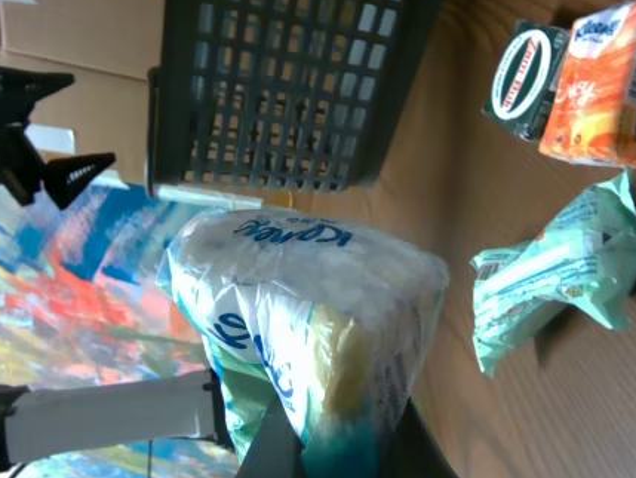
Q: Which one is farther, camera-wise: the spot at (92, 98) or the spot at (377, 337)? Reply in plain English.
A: That's the spot at (92, 98).
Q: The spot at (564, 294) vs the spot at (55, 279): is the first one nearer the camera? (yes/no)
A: Yes
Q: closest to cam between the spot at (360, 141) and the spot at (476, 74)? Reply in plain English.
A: Pretty sure it's the spot at (476, 74).
